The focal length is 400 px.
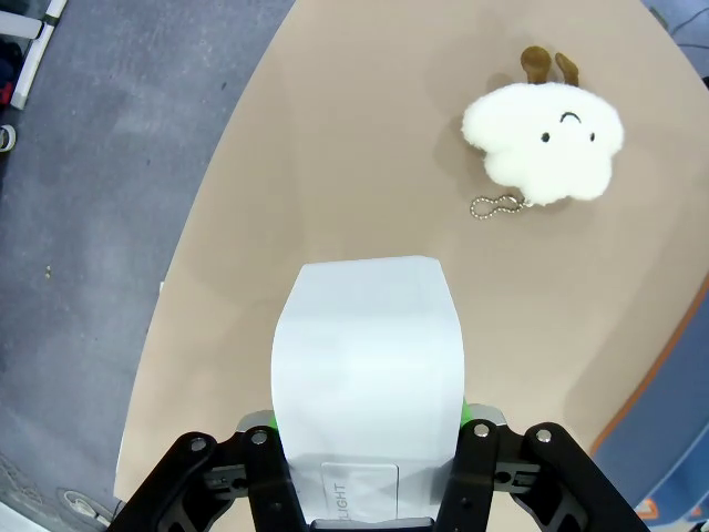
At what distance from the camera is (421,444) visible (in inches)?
3.68

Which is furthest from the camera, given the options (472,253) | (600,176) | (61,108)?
(61,108)

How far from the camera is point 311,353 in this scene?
0.300ft

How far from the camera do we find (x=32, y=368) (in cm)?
116.8

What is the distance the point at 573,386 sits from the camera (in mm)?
299

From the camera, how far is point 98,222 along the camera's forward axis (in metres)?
1.01

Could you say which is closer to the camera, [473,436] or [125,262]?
[473,436]

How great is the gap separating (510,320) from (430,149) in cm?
13.3

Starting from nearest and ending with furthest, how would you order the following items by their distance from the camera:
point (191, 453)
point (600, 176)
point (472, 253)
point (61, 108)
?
point (191, 453) → point (600, 176) → point (472, 253) → point (61, 108)

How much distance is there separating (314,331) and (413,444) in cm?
3.8

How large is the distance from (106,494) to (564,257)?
2.06 metres

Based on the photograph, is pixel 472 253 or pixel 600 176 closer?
pixel 600 176

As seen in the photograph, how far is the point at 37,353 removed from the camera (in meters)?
1.15

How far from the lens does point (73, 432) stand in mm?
1284

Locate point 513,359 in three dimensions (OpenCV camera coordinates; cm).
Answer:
(11.9, 6.5, 28.0)

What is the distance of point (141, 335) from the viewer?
115.1cm

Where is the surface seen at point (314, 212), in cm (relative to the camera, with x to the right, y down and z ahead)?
(-2.3, -3.4, 22.8)

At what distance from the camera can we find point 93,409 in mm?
1246

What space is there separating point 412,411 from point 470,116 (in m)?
0.16

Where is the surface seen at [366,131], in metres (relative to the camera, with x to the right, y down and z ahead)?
(0.007, -0.078, 0.213)

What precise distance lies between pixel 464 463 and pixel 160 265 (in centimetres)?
115.6

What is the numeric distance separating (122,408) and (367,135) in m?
1.47

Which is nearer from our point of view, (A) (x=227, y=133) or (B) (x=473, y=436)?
(B) (x=473, y=436)
